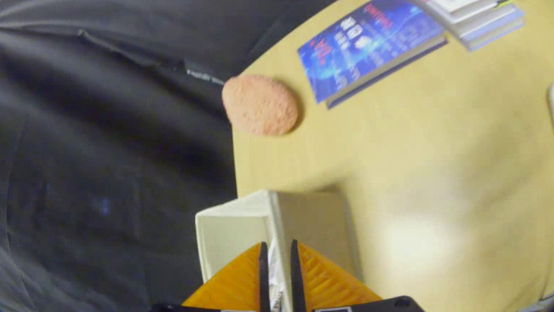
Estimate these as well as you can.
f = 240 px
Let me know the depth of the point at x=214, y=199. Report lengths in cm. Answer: About 69.5 cm from the camera.
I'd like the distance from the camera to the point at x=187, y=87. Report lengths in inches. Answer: That's 29.2 in.
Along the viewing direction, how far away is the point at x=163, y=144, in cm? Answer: About 64.6 cm from the camera.
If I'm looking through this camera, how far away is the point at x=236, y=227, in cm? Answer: 40.0 cm from the camera.
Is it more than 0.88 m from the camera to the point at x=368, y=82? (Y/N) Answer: N.
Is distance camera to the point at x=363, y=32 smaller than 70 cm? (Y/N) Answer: Y.
